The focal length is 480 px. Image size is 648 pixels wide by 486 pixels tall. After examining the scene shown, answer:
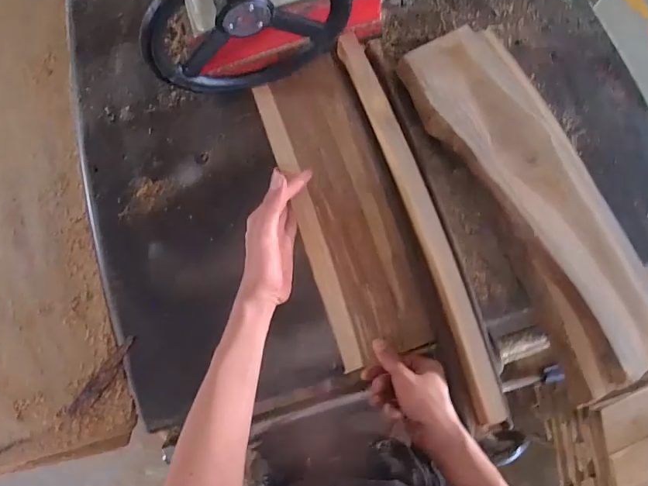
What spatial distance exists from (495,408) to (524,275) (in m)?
0.179

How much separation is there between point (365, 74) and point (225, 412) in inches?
17.35

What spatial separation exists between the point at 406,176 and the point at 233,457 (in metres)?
0.370

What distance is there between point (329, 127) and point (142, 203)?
0.902ft

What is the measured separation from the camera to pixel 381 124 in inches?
23.12

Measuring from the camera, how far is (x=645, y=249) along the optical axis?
0.573m

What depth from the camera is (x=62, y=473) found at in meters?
1.249

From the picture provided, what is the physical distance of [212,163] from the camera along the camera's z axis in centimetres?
64.4

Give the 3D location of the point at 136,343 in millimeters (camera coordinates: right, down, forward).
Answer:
(-252, 127, 595)

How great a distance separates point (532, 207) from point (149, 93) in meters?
0.561

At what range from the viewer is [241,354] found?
0.464 m

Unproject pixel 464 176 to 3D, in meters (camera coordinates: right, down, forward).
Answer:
(0.183, -0.093, 0.608)

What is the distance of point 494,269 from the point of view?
587 mm

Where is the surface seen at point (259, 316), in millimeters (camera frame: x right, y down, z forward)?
(-66, 74, 483)

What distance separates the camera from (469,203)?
1.986 ft

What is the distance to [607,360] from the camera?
0.519 m

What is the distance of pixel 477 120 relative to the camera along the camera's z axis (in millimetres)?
585
